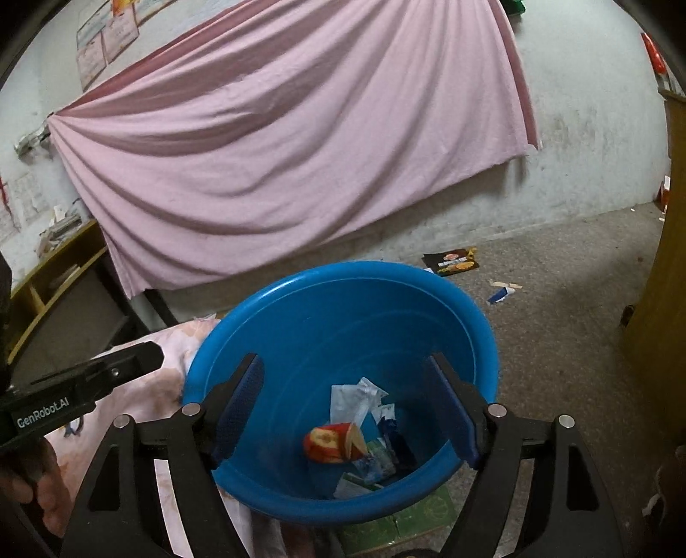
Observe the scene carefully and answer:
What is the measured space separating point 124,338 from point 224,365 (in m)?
1.36

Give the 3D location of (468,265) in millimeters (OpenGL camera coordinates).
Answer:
(497, 77, -938)

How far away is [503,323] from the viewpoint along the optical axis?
68.3 cm

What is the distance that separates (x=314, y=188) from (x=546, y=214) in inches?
41.81

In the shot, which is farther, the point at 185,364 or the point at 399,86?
the point at 399,86

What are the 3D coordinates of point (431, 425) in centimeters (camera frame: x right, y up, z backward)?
(13.1, -20.0, -32.5)

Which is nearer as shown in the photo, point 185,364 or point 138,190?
point 185,364

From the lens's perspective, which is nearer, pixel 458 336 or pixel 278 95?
pixel 458 336

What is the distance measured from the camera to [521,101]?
1.892 feet

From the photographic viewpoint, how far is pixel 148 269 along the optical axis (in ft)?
2.89

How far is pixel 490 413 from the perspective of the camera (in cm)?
7.0

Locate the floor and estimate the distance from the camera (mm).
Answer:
[558,344], 548 mm

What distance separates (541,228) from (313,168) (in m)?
1.06

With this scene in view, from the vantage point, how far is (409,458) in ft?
1.04

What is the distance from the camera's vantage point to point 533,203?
0.90m

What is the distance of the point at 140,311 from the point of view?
1.19 metres

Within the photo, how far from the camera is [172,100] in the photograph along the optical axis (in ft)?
1.97

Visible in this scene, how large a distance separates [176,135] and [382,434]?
1022 millimetres
